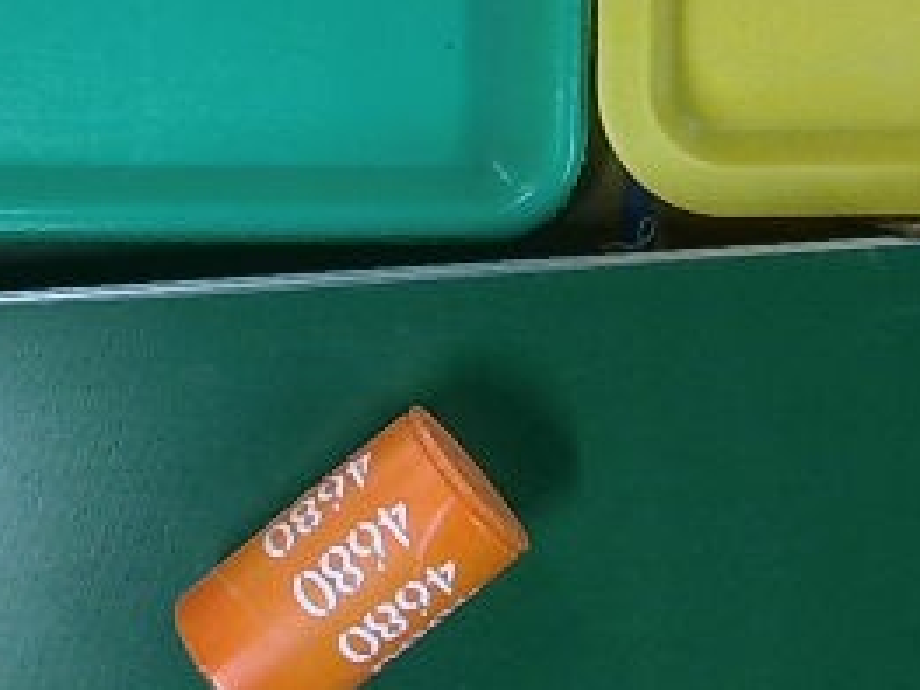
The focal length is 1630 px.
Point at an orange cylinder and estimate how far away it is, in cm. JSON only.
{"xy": [404, 527], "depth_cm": 39.6}
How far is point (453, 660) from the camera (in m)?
0.43
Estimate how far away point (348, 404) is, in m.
0.42
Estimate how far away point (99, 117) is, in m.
0.47
